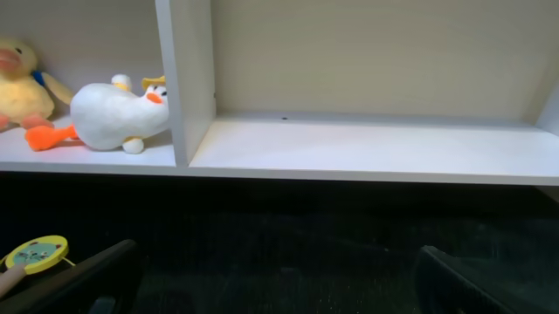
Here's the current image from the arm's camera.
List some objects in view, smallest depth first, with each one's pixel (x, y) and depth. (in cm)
yellow rattle drum: [44, 253], 28.8 cm
white duck plush toy: [104, 116], 31.0 cm
white shelf: [160, 152], 33.5 cm
white shelf: [355, 148], 36.7 cm
yellow duck plush toy: [25, 101], 37.8 cm

